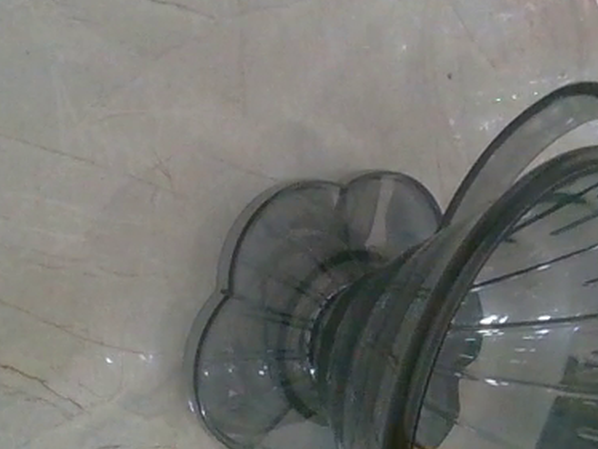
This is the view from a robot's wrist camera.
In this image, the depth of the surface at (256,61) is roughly 16 centimetres.
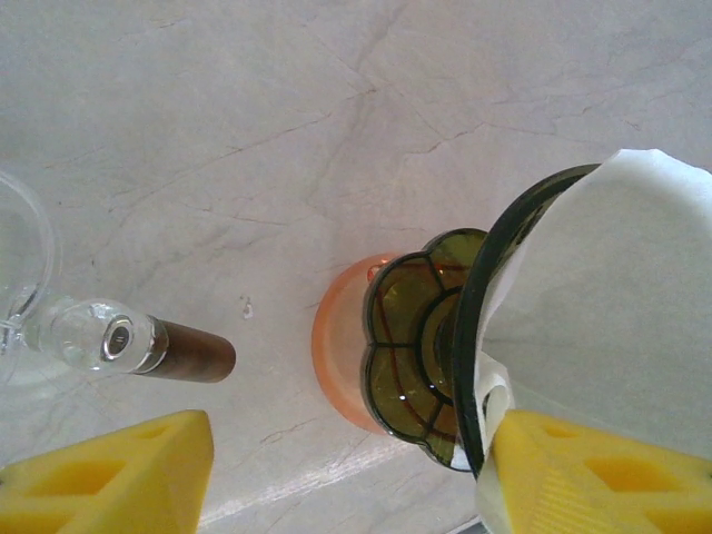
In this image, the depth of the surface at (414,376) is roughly 17 centimetres.
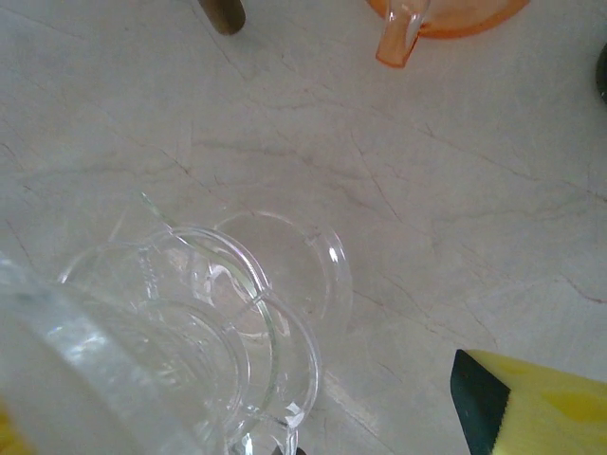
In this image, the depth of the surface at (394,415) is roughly 22 centimetres.
